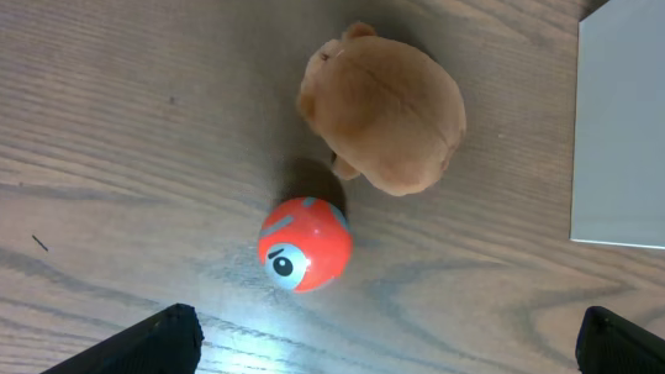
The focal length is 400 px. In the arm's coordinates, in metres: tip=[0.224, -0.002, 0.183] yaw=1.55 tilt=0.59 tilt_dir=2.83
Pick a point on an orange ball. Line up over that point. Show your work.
Orange ball: pixel (304, 246)
Where the gripper would land: (334, 268)
Gap right in the image ≈ -0.017 m
Gap up in the image ≈ 0.014 m
Image right, in the arm's axes = (cos(yaw), sin(yaw)) = (cos(1.55), sin(1.55)) = (0.021, 1.000)
Image up, in the arm's axes = (-sin(yaw), cos(yaw)) = (-1.000, 0.021)
Move = gap right × image right + gap up × image up = -0.017 × (0.021, 1.000) + 0.014 × (-1.000, 0.021) = (-0.014, -0.017) m
Target = tip + move = (0.224, -0.002) + (-0.014, -0.017) = (0.210, -0.019) m
Distance to move = √((-0.014)² + (-0.017)²) = 0.022 m
Lined up before moving (within 0.02 m)? 0.022 ≥ 0.02, so no
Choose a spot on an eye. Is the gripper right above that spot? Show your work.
Eye: pixel (285, 264)
Where the gripper would land: (334, 268)
Gap right in the image ≈ -0.028 m
Gap up in the image ≈ 0.002 m
Image right, in the arm's axes = (cos(yaw), sin(yaw)) = (cos(1.55), sin(1.55)) = (0.021, 1.000)
Image up, in the arm's axes = (-sin(yaw), cos(yaw)) = (-1.000, 0.021)
Move = gap right × image right + gap up × image up = -0.028 × (0.021, 1.000) + 0.002 × (-1.000, 0.021) = (-0.003, -0.028) m
Target = tip + move = (0.224, -0.002) + (-0.003, -0.028) = (0.221, -0.030) m
Distance to move = √((-0.003)² + (-0.028)²) = 0.028 m
Lined up (within 0.02 m)? 0.028 ≥ 0.02, so no
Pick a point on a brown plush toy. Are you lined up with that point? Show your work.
Brown plush toy: pixel (381, 105)
Where the gripper would land: (334, 268)
Gap right in the image ≈ 0.022 m
Gap up in the image ≈ 0.091 m
Image right, in the arm's axes = (cos(yaw), sin(yaw)) = (cos(1.55), sin(1.55)) = (0.021, 1.000)
Image up, in the arm's axes = (-sin(yaw), cos(yaw)) = (-1.000, 0.021)
Move = gap right × image right + gap up × image up = 0.022 × (0.021, 1.000) + 0.091 × (-1.000, 0.021) = (-0.091, 0.024) m
Target = tip + move = (0.224, -0.002) + (-0.091, 0.024) = (0.133, 0.022) m
Distance to move = √((-0.091)² + 0.024²) = 0.094 m
Lined up (within 0.02 m)? 0.094 ≥ 0.02, so no
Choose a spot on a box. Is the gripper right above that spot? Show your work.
Box: pixel (664, 195)
Where the gripper would land: (334, 268)
Gap right in the image ≈ 0.188 m
Gap up in the image ≈ 0.045 m
Image right, in the arm's axes = (cos(yaw), sin(yaw)) = (cos(1.55), sin(1.55)) = (0.021, 1.000)
Image up, in the arm's axes = (-sin(yaw), cos(yaw)) = (-1.000, 0.021)
Move = gap right × image right + gap up × image up = 0.188 × (0.021, 1.000) + 0.045 × (-1.000, 0.021) = (-0.041, 0.189) m
Target = tip + move = (0.224, -0.002) + (-0.041, 0.189) = (0.183, 0.187) m
Distance to move = √((-0.041)² + 0.189²) = 0.193 m
Lined up (within 0.02 m)? 0.193 ≥ 0.02, so no
